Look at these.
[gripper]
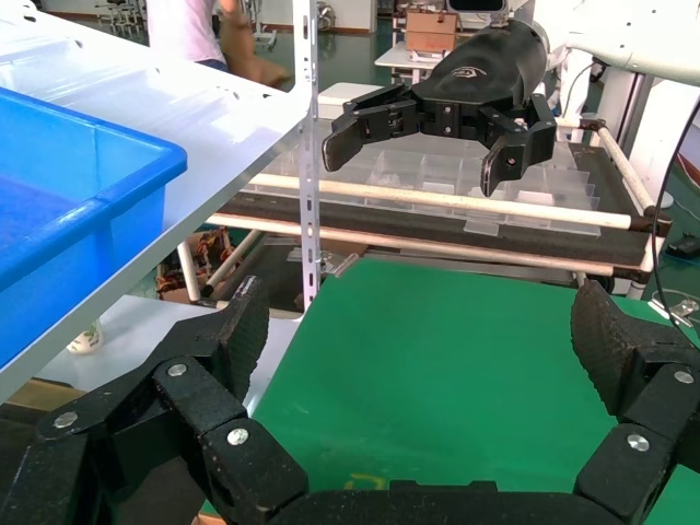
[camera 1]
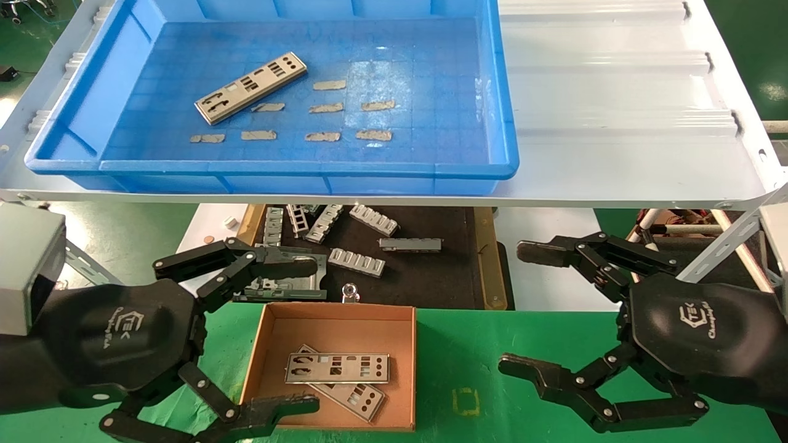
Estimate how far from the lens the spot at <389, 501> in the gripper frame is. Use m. around 0.071 m
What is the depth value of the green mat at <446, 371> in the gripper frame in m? around 0.623 m
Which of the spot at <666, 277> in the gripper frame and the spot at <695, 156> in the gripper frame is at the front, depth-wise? the spot at <666, 277> in the gripper frame
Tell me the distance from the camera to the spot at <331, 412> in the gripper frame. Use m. around 0.573 m
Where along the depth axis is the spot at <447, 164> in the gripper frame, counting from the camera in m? around 1.170 m
